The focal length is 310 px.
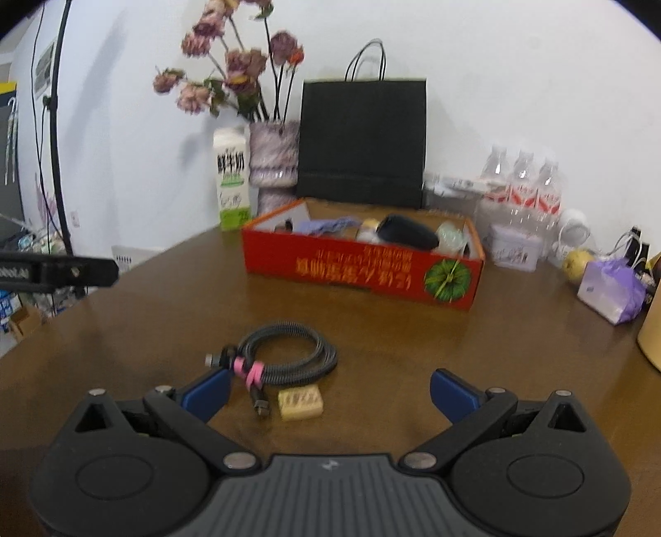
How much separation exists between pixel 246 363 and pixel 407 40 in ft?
2.29

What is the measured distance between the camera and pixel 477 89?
1.589 ft

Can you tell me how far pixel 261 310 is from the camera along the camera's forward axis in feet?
1.18

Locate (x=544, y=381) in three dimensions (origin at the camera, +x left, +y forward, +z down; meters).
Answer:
(-0.213, 0.245, 0.084)

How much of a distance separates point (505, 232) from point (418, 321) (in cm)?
30.7

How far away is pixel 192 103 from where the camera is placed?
18.44 inches

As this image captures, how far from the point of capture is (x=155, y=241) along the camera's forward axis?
3.213 feet

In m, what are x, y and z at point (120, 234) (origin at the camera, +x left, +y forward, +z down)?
(0.874, 1.036, -0.262)

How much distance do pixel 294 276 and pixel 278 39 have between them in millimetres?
440

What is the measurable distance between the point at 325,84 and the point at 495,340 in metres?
0.54

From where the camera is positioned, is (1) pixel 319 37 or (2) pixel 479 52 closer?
(2) pixel 479 52

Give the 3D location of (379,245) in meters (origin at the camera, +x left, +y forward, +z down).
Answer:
(-0.056, 0.360, -0.061)

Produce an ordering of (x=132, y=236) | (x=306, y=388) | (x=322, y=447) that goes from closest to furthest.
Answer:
1. (x=322, y=447)
2. (x=306, y=388)
3. (x=132, y=236)

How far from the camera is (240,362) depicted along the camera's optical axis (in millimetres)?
241

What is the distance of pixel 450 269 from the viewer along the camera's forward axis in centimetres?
34.5

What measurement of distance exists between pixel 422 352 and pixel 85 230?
160.2cm

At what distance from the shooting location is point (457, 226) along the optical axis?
0.53 m

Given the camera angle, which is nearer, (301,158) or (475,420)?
(475,420)

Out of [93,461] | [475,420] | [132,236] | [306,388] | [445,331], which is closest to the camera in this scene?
[93,461]

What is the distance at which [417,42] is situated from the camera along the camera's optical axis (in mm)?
473

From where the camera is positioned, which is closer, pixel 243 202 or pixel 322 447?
pixel 322 447

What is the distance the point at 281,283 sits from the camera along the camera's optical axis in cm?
42.0

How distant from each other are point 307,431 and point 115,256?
4.314 feet
